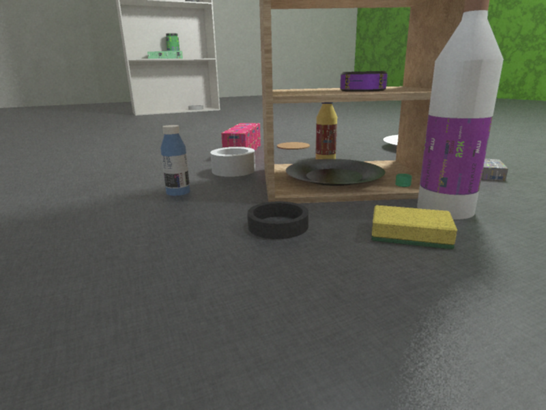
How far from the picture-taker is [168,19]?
2.255 metres

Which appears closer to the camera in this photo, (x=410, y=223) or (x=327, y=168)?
(x=410, y=223)

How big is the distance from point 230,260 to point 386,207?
248 millimetres

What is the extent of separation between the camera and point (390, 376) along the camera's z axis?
0.905 feet

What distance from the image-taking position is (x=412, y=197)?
0.654 metres

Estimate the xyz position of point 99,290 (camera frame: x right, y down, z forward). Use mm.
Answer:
(-191, 95, 395)

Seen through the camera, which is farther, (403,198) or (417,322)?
(403,198)

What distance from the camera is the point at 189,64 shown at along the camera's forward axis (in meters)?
2.387

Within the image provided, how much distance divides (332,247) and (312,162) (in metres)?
0.381

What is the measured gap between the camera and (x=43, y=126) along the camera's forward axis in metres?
1.759

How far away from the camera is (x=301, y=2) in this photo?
69.4 centimetres

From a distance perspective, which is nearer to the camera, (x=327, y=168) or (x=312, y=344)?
(x=312, y=344)

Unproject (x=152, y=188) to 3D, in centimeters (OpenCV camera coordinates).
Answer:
(-25.2, -3.4, 74.8)

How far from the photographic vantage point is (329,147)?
0.941m

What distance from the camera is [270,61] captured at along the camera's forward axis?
56.2 centimetres

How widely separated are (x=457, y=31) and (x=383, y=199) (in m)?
0.283

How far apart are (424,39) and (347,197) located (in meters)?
0.369
